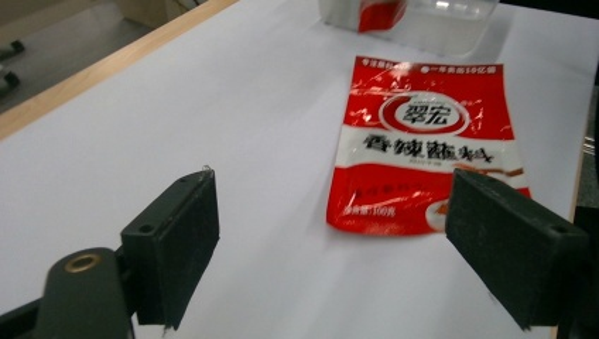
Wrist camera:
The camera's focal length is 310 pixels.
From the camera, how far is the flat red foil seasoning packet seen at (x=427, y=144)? 279 millimetres
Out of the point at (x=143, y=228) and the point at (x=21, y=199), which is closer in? the point at (x=143, y=228)
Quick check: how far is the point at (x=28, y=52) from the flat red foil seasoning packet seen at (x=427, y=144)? 2133 millimetres
